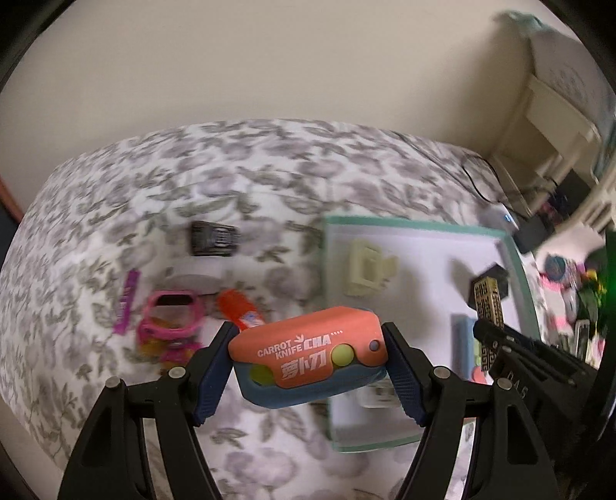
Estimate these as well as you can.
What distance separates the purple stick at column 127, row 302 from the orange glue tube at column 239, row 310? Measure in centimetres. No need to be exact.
It comes to 14 centimetres.

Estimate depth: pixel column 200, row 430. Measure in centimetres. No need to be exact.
17 centimetres.

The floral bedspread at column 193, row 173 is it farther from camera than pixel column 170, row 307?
Yes.

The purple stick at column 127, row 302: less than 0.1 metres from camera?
No.

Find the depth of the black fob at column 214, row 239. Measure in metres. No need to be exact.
Around 0.20 metres.

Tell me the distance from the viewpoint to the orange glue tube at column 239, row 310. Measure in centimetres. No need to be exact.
21 centimetres.

